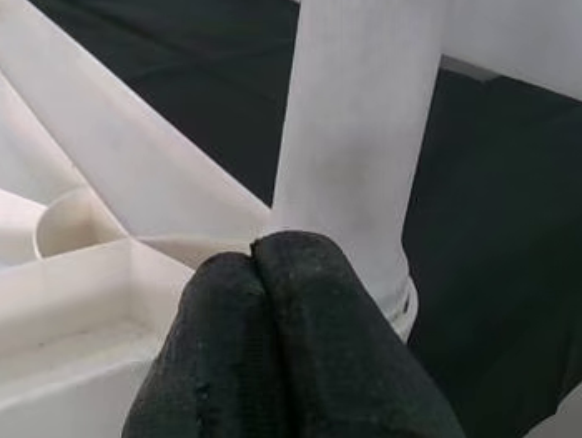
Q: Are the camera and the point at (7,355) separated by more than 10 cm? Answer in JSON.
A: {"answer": true}
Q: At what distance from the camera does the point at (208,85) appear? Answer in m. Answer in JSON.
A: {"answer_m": 0.412}
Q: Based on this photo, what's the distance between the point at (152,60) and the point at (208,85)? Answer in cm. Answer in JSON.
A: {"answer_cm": 5.5}
